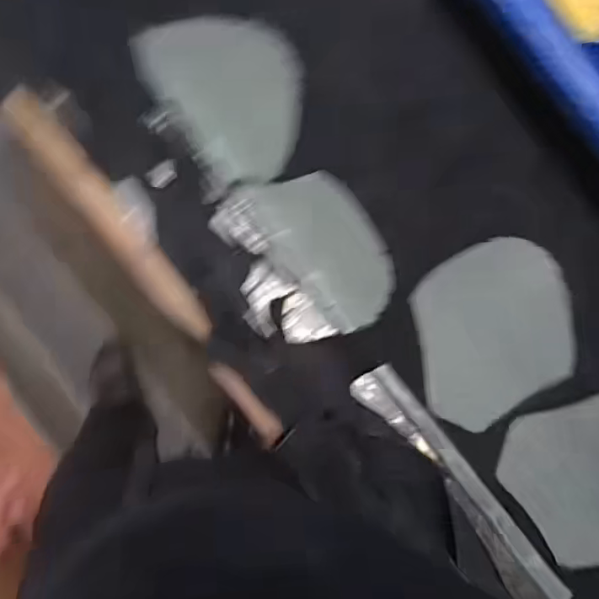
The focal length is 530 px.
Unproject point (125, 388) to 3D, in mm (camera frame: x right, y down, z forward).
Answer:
(-466, 238, 1413)

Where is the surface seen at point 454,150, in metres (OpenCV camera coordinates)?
(0.176, -0.171, 0.615)

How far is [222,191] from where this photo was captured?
0.594 metres

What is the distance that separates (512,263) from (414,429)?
21.7 centimetres

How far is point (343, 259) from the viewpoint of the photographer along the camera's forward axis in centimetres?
60.4

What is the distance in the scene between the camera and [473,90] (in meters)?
0.599

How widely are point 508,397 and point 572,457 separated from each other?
11.0 centimetres

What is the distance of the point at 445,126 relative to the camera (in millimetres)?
619

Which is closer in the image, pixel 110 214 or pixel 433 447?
pixel 110 214

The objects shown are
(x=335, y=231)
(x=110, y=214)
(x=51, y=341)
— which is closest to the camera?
(x=110, y=214)

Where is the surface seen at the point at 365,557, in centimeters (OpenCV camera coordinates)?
(4.9, 19.6, 41.7)

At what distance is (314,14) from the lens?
663 mm

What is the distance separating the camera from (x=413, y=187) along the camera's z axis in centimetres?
64.2

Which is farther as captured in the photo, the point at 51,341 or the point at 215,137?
the point at 51,341

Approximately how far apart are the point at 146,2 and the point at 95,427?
2.065 feet

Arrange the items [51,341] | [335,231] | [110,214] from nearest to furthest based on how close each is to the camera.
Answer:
[110,214], [335,231], [51,341]

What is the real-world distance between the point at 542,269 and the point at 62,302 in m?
1.383

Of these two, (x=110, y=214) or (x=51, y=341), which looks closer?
(x=110, y=214)

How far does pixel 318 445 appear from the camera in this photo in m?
0.561

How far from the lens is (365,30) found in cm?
64.8

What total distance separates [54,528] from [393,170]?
0.547 m

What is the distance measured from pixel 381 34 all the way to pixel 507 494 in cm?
55.8

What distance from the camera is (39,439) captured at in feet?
5.317
